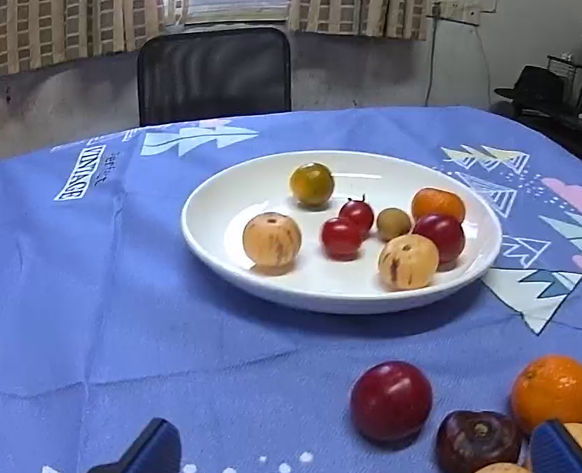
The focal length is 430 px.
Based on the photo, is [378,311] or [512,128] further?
[512,128]

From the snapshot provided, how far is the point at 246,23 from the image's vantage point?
1285 mm

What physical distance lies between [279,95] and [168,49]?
34.6 cm

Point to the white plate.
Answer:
[214,245]

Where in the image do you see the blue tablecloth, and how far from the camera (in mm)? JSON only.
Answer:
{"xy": [74, 344], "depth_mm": 249}

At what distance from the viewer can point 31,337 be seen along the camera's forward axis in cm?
25.1

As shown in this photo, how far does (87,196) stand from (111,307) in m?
0.214

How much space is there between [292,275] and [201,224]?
9.0 centimetres

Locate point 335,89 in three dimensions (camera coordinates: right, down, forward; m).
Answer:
(0.146, -0.528, 1.476)

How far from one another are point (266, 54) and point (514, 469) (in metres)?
1.191

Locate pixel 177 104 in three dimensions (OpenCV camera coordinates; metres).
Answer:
(-0.317, -0.369, 1.131)

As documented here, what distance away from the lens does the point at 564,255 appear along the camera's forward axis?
34.3cm

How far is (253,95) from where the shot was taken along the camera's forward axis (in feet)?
3.850

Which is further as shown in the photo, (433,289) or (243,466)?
(433,289)

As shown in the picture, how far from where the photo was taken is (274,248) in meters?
0.296

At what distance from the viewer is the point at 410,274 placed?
27.0cm

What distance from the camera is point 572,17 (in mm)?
1446

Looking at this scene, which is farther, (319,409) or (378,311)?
(378,311)

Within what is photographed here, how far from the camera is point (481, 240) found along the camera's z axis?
31.7 cm
